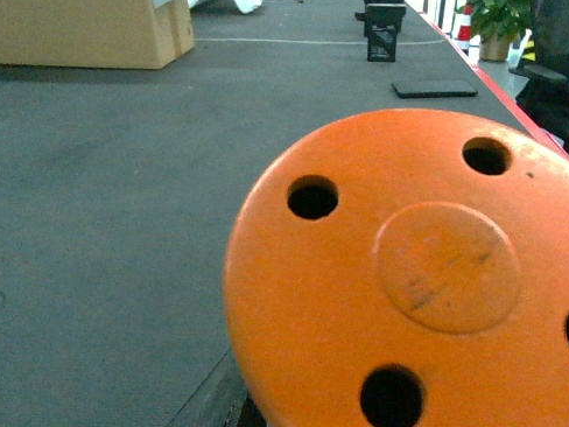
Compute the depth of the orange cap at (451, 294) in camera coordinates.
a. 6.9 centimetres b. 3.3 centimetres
a. 6.9 centimetres

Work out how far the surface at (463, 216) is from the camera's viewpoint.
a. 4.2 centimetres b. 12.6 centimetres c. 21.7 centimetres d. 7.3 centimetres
d. 7.3 centimetres

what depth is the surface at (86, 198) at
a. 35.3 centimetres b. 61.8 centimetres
b. 61.8 centimetres

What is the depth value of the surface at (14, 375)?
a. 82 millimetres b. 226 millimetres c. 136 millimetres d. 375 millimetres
d. 375 millimetres

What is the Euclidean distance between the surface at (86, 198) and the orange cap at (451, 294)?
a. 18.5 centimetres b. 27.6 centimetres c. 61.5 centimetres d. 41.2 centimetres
c. 61.5 centimetres

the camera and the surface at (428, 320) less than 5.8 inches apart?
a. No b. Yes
b. Yes

